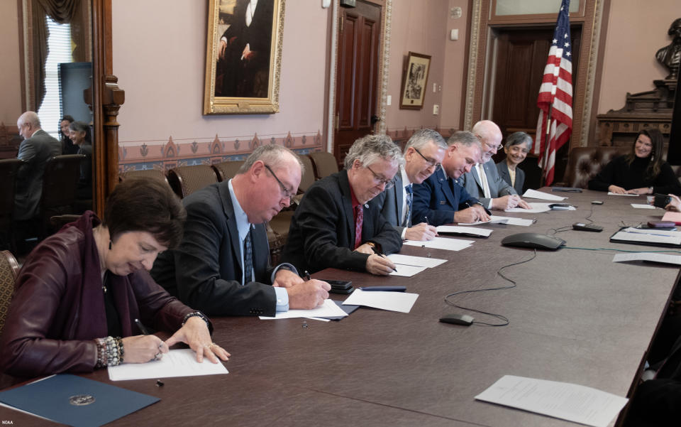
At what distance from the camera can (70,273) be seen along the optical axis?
1743 millimetres

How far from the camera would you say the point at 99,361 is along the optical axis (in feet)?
5.44

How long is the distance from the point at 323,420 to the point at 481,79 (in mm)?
8708

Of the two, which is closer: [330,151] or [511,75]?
[330,151]

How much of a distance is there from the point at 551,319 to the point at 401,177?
1852 millimetres

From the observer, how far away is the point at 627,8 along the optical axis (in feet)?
27.4

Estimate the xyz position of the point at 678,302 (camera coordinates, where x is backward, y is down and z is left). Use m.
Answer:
(-3.79, 0.52, -1.98)

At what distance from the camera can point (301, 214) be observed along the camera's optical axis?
3.14 metres

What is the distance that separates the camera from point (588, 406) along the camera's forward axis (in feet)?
5.02

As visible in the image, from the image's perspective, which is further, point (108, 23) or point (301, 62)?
point (301, 62)

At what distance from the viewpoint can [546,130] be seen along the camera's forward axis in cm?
859

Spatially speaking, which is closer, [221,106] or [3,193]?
[3,193]

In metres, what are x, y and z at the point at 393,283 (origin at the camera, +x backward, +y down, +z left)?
(-2.70, 0.29, -0.22)

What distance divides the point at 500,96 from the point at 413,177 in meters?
6.15

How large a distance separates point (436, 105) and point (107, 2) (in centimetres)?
666

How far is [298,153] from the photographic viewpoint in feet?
22.1

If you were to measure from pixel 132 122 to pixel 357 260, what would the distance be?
8.47 ft

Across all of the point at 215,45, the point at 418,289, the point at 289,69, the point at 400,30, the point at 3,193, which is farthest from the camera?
the point at 400,30

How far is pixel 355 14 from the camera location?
7.38m

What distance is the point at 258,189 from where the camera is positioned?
2447 millimetres

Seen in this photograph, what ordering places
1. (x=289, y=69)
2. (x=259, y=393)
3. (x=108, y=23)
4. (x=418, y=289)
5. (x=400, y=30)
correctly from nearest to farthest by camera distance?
(x=259, y=393)
(x=418, y=289)
(x=108, y=23)
(x=289, y=69)
(x=400, y=30)

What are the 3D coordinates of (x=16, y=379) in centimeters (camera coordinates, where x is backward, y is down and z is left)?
(-172, 44, 86)

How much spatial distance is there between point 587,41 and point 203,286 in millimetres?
7889
